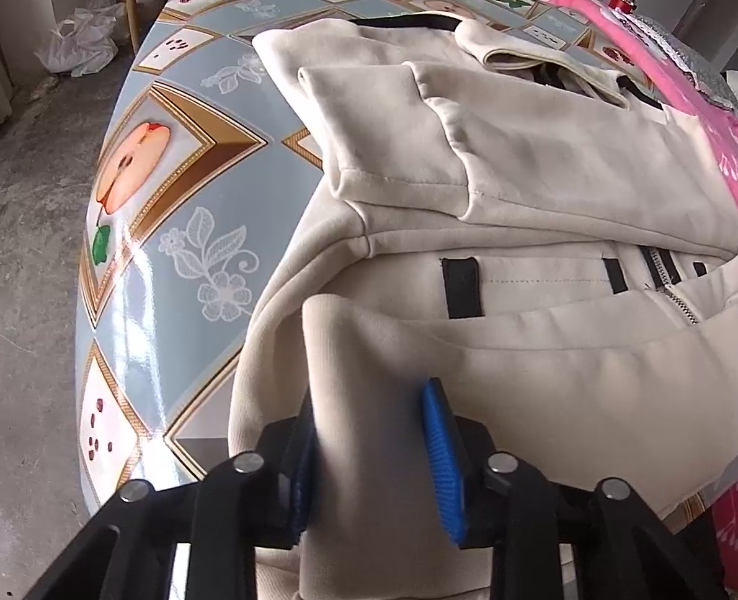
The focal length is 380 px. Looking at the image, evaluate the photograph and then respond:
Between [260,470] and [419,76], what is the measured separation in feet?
0.741

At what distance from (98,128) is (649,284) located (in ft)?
3.917

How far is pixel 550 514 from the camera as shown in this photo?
0.202ft

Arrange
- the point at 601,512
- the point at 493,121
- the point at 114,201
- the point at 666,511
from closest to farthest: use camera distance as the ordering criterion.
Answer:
the point at 601,512
the point at 666,511
the point at 114,201
the point at 493,121

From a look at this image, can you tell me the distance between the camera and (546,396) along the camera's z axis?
0.463 ft

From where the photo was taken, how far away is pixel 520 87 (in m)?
0.242

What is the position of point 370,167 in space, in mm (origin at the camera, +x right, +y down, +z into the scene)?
(1, -55, 153)

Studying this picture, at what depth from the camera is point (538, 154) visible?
21.6 centimetres

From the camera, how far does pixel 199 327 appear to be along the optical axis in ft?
0.460

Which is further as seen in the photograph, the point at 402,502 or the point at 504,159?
the point at 504,159

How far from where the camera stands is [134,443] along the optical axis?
0.122 m

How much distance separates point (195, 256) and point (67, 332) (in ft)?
2.099

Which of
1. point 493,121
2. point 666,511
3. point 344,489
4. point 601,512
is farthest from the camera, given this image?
point 493,121

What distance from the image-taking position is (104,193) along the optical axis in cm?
18.6

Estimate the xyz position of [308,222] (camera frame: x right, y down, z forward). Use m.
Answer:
(-0.025, -0.032, 0.152)

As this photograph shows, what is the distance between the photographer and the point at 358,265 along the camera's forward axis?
15.7cm

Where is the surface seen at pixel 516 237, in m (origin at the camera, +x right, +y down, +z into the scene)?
(0.072, -0.031, 0.176)

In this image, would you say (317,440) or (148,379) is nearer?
(317,440)

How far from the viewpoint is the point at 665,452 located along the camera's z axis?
13.8 cm

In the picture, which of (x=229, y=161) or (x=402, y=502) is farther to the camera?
(x=229, y=161)

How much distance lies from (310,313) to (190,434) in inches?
2.50

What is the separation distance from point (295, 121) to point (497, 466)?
202mm

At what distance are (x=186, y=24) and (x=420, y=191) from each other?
0.306 meters
